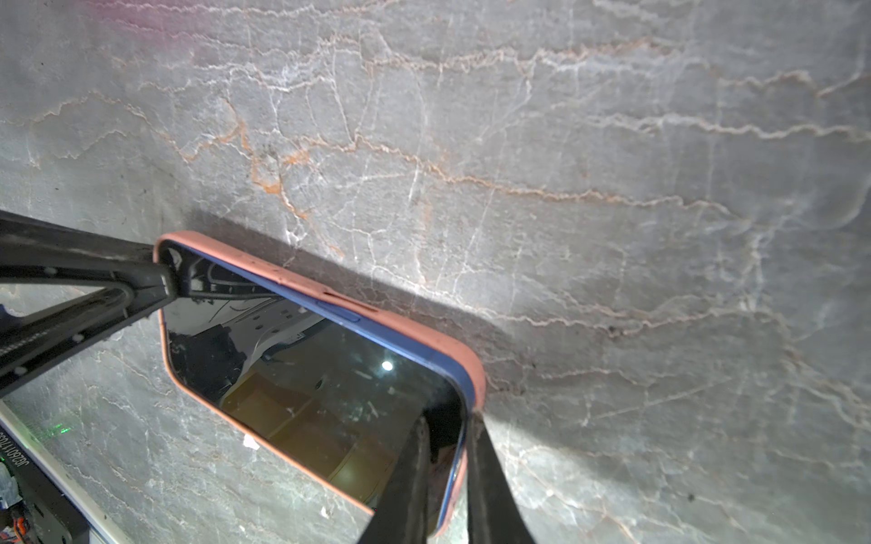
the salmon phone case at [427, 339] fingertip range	2.8 centimeters
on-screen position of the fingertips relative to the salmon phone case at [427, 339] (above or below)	below
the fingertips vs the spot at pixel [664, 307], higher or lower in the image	lower
